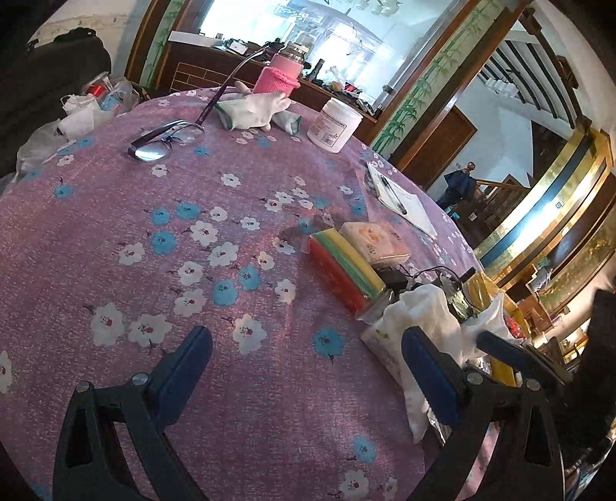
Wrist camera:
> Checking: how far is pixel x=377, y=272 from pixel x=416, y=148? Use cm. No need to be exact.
about 124 centimeters
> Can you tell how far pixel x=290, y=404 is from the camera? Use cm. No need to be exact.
about 12 centimeters
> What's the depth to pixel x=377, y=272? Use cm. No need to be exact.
about 24 centimeters
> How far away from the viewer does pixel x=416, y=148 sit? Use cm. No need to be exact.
about 114 centimeters
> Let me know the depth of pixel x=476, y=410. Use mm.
about 49 millimeters
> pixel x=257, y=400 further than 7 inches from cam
no
